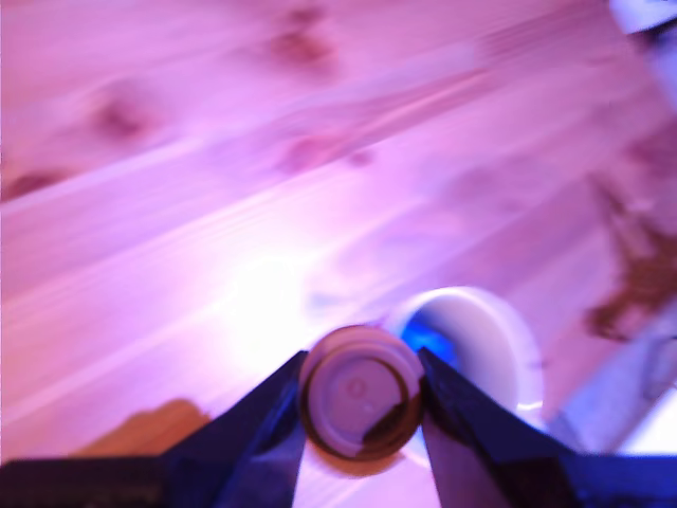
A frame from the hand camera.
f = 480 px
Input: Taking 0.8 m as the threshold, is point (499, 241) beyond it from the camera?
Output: no
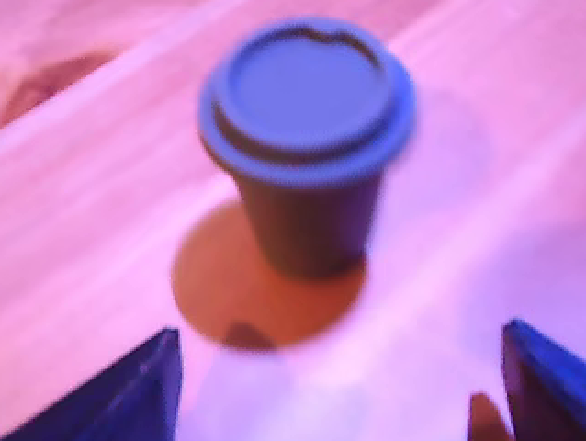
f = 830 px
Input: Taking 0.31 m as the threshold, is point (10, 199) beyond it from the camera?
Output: no
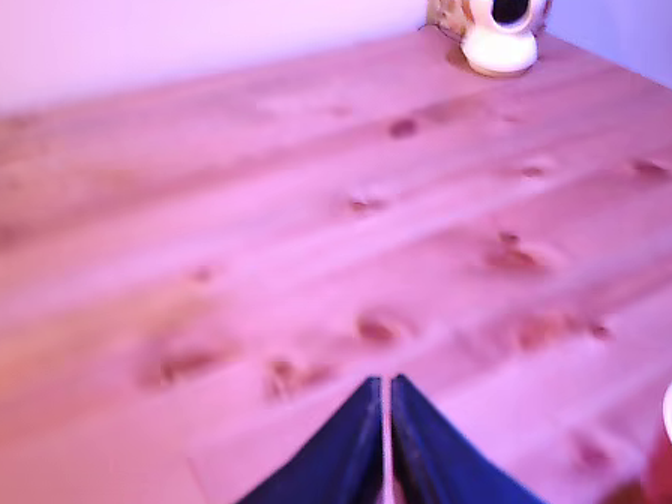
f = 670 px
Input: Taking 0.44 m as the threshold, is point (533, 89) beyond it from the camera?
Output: yes
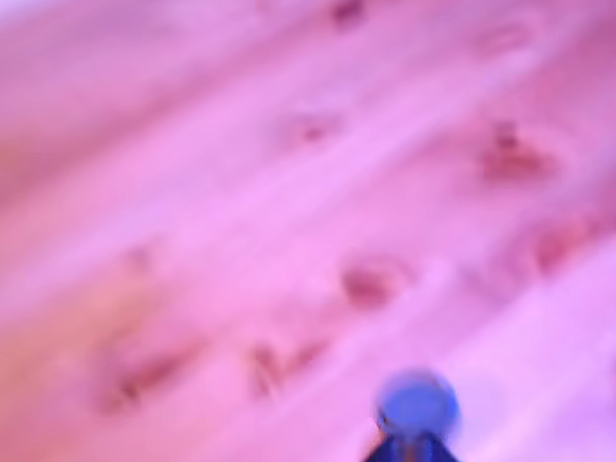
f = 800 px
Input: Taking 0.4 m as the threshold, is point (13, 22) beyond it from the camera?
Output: yes
